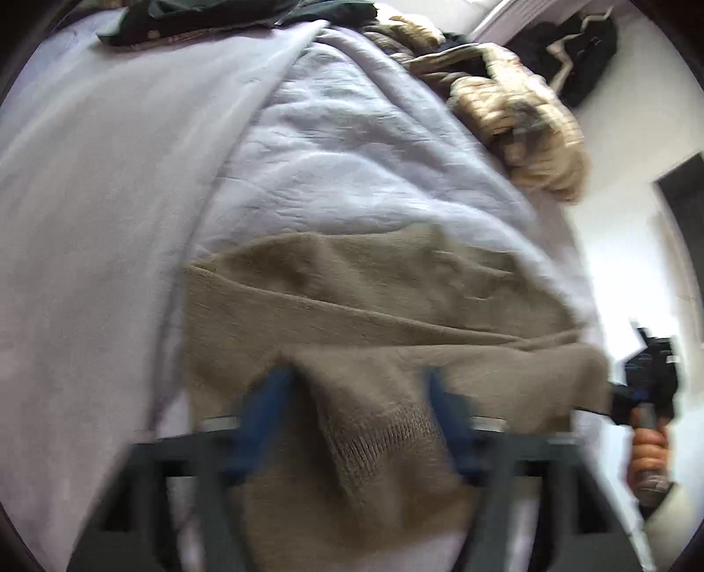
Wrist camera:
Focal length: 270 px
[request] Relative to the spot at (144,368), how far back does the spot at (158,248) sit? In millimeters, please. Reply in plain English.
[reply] The front-to-back separation from the spot at (144,368) back to the spot at (158,248) is 22 millimetres.
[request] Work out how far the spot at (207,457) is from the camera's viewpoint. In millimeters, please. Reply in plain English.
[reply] The camera is separated from the spot at (207,457) by 60 millimetres.
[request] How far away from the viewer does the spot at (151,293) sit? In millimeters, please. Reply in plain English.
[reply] The camera is separated from the spot at (151,293) by 146 millimetres.
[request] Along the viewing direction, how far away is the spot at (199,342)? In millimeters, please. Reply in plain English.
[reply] The spot at (199,342) is at a depth of 149 millimetres.
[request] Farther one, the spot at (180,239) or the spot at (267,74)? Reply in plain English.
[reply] In this photo, of the spot at (180,239) and the spot at (267,74), the more distant one is the spot at (267,74).
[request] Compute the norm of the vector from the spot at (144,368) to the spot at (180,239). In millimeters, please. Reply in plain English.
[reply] The Euclidean distance from the spot at (144,368) to the spot at (180,239) measures 93 millimetres.
